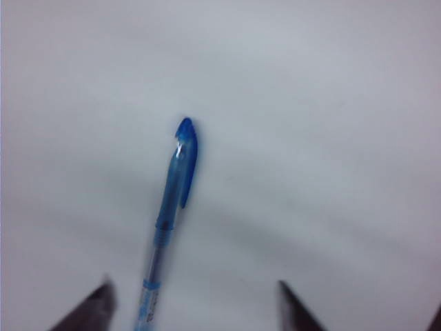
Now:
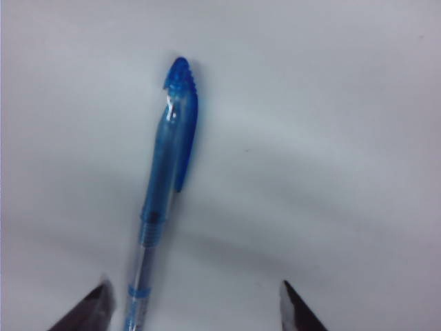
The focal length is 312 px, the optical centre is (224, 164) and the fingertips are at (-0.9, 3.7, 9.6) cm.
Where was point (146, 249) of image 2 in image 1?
[158, 250]
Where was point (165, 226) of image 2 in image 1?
[173, 233]
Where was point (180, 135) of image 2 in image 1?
[186, 166]
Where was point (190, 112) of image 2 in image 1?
[192, 151]
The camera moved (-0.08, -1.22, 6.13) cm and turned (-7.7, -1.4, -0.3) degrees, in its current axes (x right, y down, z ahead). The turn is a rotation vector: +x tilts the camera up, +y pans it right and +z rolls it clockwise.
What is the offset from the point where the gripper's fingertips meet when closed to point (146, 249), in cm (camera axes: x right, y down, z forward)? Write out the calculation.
Match in image 1: (158, 250)
Lens distortion: small
With the camera's turn undone = (158, 250) rotated by (7.7, 1.4, 0.3) degrees = (167, 206)
Disparity in y = 206 − 249 = -43 px
Pixels from centre = 206 − 164 = 42 px
Depth = (focal length × move down − pixels from centre × move ahead) ÷ disparity = (312 × (-1.22) − 42 × 6.13) ÷ (-43) = (-380.64 − 257.46) ÷ (-43) = -638.1 ÷ (-43) = 14.8 cm
Right of the camera = (x − centre x) × depth ÷ focal length = (146 − 224) × 14.8 ÷ 312 = -3.7 cm
Down from the camera = (y − centre y) × depth ÷ focal length = (249 − 164) × 14.8 ÷ 312 = 4.0 cm
From the fingertips = (right, down, depth) − fingertips = (-3.7, 4.0, 14.8) − (-0.9, 3.7, 9.6) = (-2.8, 0.3, 5.2) cm
Between the fingers? no
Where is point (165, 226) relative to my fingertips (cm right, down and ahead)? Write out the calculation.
Match in image 1: (173, 233)
Lens distortion: small
With the camera's turn undone = (173, 233) rotated by (7.7, 1.4, 0.3) degrees = (182, 190)
Disparity in y = 190 − 226 = -36 px
Pixels from centre = 190 − 164 = 26 px
Depth = (focal length × move down − pixels from centre × move ahead) ÷ disparity = (312 × (-1.22) − 26 × 6.13) ÷ (-36) = (-380.64 − 159.38) ÷ (-36) = -540.02 ÷ (-36) = 15.0 cm
Right of the camera = (x − centre x) × depth ÷ focal length = (165 − 224) × 15.0 ÷ 312 = -2.8 cm
Down from the camera = (y − centre y) × depth ÷ focal length = (226 − 164) × 15.0 ÷ 312 = 3.0 cm
From the fingertips = (right, down, depth) − fingertips = (-2.8, 3.0, 15.0) − (-0.9, 3.7, 9.6) = (-1.9, -0.7, 5.4) cm
Between the fingers? no
